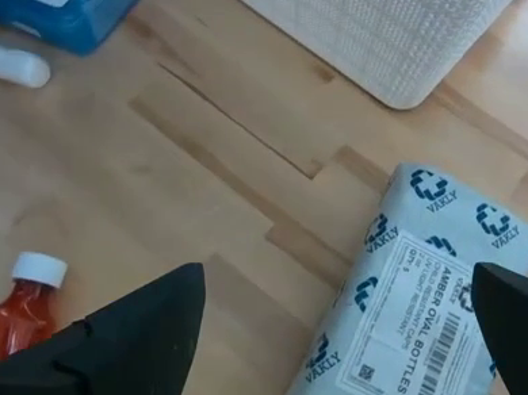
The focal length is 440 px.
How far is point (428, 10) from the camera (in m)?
0.254
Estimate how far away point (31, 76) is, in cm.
34.4
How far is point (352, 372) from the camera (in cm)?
25.3
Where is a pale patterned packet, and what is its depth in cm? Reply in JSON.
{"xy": [421, 336], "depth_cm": 26.6}
